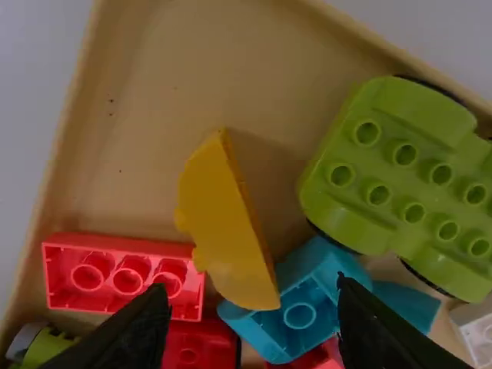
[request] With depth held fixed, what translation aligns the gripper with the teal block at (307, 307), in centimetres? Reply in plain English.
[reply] Relative to where the gripper currently aims, the teal block at (307, 307) lies 2.2 cm to the right and 2.5 cm down.
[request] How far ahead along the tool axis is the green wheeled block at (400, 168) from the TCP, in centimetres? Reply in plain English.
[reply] The along-axis distance from the fingertips to the green wheeled block at (400, 168) works out to 2.5 cm.
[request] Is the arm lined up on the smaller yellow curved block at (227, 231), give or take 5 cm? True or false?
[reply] true
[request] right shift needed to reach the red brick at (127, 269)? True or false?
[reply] false
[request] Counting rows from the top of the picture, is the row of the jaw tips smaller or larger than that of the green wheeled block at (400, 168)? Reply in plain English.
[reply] The row number is larger for the jaw tips.
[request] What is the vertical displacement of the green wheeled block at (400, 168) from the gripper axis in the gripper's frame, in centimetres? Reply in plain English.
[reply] In the eye-in-hand camera, the up/down gap between the gripper's aim and the green wheeled block at (400, 168) is 3.3 cm up.
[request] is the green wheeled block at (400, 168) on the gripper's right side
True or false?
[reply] true
